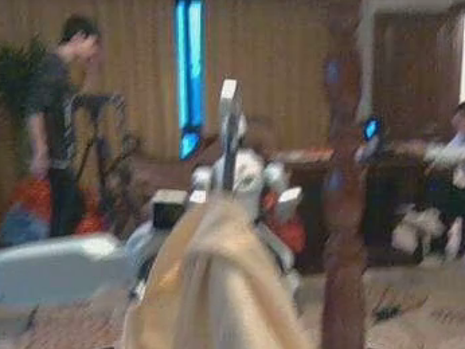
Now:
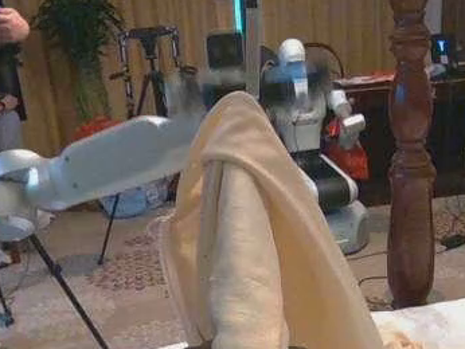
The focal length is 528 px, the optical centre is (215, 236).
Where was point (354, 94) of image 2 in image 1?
[290, 169]
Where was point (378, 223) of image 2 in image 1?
[312, 294]
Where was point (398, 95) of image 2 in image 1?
[333, 183]
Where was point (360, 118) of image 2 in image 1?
[296, 193]
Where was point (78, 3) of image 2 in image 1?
[25, 63]
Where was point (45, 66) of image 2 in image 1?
out of view
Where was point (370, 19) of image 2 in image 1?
[306, 100]
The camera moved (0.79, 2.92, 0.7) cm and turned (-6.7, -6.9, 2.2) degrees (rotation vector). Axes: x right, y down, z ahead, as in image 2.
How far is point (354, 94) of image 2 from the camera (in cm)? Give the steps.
Match in image 1: (290, 169)
Lens distortion: small
With the camera's turn undone = (290, 169) rotated by (6.7, 6.9, -2.2) degrees = (355, 98)
Parallax in y = 98 − 94 = 4 px, too small to triangulate
Depth by eye ≈ 327.0 cm
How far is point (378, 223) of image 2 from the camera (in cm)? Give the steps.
Match in image 1: (312, 294)
Lens distortion: small
With the camera's turn undone = (312, 294) rotated by (6.7, 6.9, -2.2) degrees = (380, 228)
Parallax in y = 228 − 223 = 5 px, too small to triangulate
Depth by eye ≈ 328.0 cm
